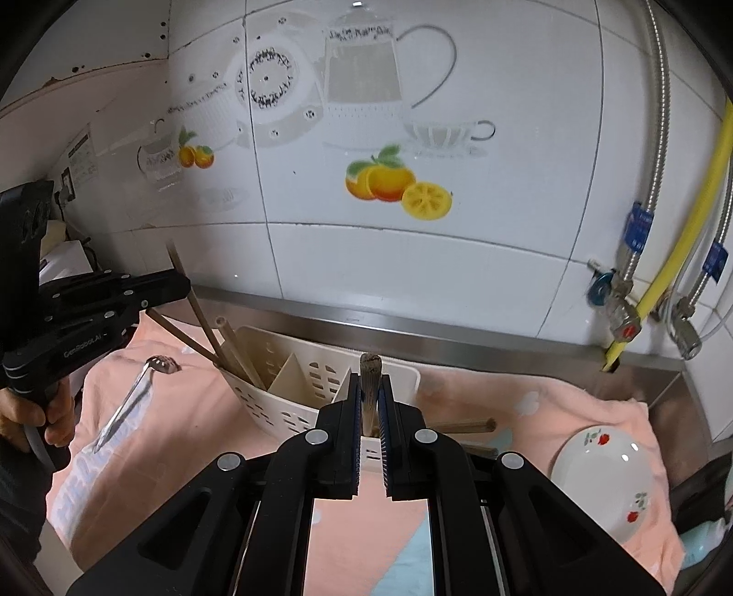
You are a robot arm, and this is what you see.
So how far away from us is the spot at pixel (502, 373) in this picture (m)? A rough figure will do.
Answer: 0.31 m.
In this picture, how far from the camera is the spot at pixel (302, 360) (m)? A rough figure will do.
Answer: 0.28 m.
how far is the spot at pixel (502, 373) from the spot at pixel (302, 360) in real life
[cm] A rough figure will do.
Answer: 24 cm.
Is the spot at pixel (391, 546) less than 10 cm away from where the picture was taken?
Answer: No.
